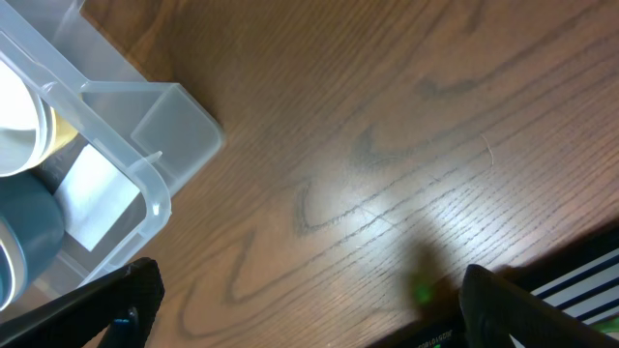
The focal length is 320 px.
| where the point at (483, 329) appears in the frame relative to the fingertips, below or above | Below. |
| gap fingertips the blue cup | 0.333 m. |
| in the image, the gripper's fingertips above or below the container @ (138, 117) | Below. |
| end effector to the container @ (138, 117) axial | 0.218 m. |
